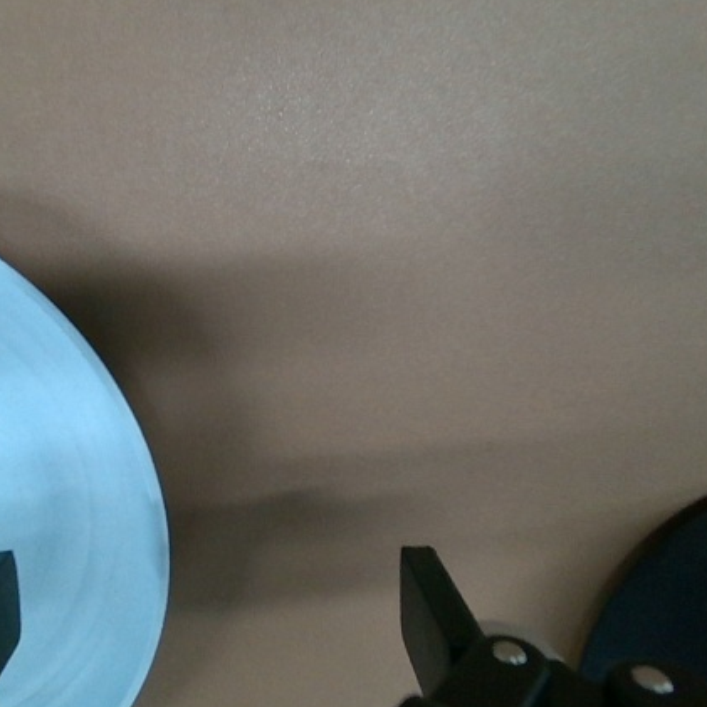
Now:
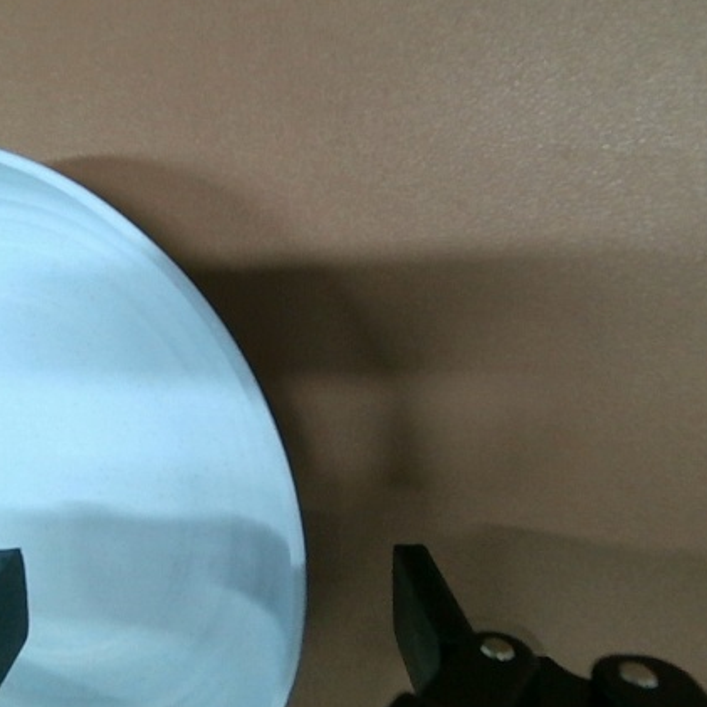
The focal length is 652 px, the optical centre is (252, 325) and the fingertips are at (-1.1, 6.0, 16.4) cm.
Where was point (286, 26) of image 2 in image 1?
[90, 65]
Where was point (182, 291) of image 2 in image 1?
[29, 297]
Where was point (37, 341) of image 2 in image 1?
out of view
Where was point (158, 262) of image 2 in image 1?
out of view
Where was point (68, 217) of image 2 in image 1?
out of view
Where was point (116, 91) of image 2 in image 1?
out of view
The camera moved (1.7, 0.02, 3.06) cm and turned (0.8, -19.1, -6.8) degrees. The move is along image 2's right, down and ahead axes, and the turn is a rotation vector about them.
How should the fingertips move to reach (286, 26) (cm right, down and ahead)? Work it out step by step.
Same point in image 1: (90, 65)
Lens distortion: small
Corrected for the turn = (90, 65) rotated by (-0.8, 19.1, 6.8) degrees = (341, 76)
Shift in x = 341 − 286 = 55 px
Pixels from centre = 341 − 252 = 89 px
Depth = (focal length × move right − pixels from centre × move ahead) / shift = (652 × 1.7 − 89 × 3.06) / 55 = (1108.4 − 272.34) / 55 = 836.06 / 55 = 15.2 cm
Right of the camera = (x − centre x) × depth / focal length = (286 − 252) × 15.2 / 652 = 0.8 cm
Down from the camera = (y − centre y) × depth / focal length = (26 − 325) × 15.2 / 652 = -7.0 cm
From the fingertips = (right, down, depth) − fingertips = (0.8, -7.0, 15.2) − (-1.1, 6.0, 16.4) = (1.9, -13.0, -1.2) cm
Between the fingers? no
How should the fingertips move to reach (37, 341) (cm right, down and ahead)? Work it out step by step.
Same point in image 1: out of view, so can't triangulate
Estimated depth ≈ 19.0 cm
Right of the camera = (x − centre x) × depth / focal length = (37 − 252) × 19.0 / 652 = -6.3 cm
Down from the camera = (y − centre y) × depth / focal length = (341 − 325) × 19.0 / 652 = 0.5 cm
From the fingertips = (right, down, depth) − fingertips = (-6.3, 0.5, 19.0) − (-1.1, 6.0, 16.4) = (-5.2, -5.5, 2.6) cm
Between the fingers? no
